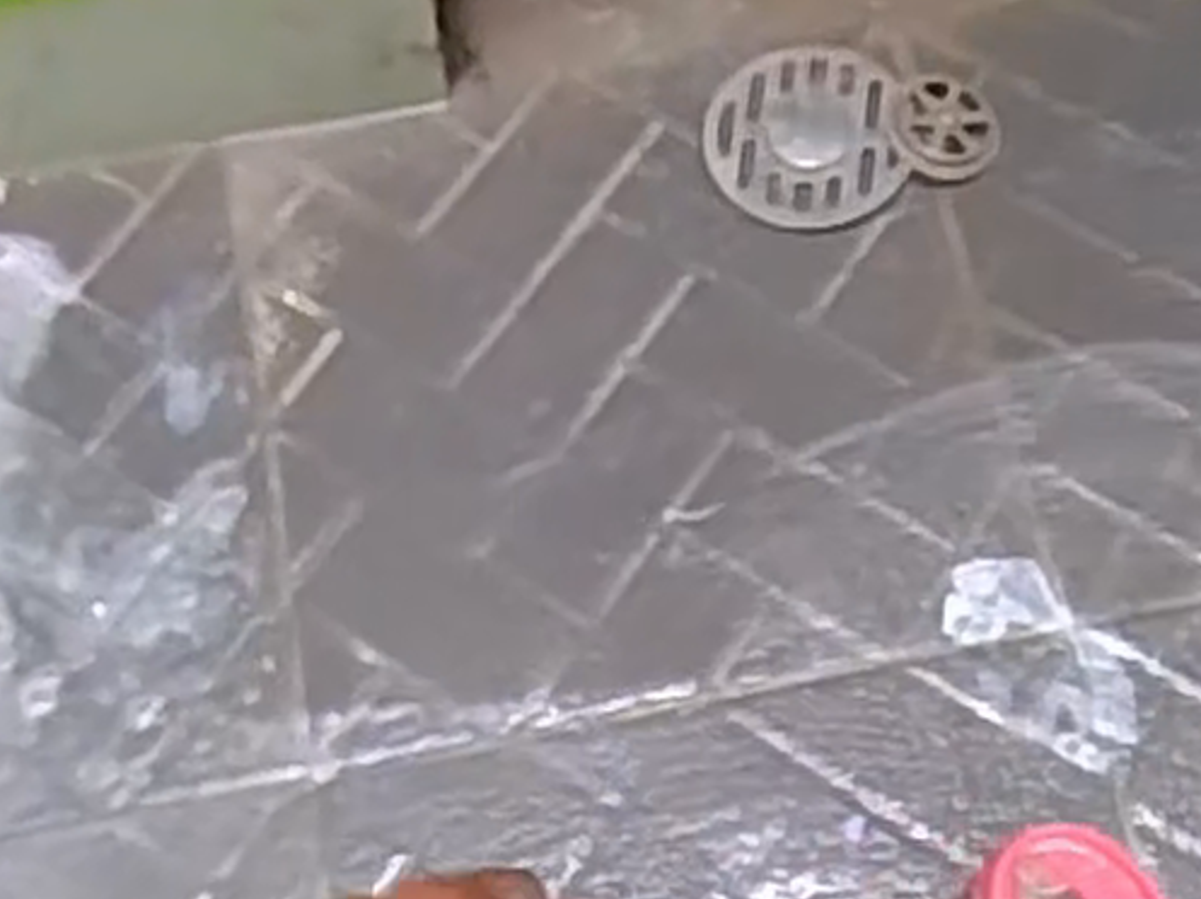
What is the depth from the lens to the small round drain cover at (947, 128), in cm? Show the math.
Opposite edges: (945, 74), (945, 183)
Actual span across the view ≈ 4.0 cm
Span in pixels = 183 − 74 = 109 px
Focal length ≈ 1850 px
Depth = focal length × actual span ÷ span in pixels = 1850 × 4.0 ÷ 109 = 67.9 cm
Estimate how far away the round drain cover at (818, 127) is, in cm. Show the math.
Opposite edges: (702, 161), (909, 163)
Actual span across the view ≈ 7.5 cm
Span in pixels = √((909 − 702)² + (163 − 161)²) = 207 px
Depth = focal length × actual span ÷ span in pixels = 1850 × 7.5 ÷ 207 = 67.0 cm
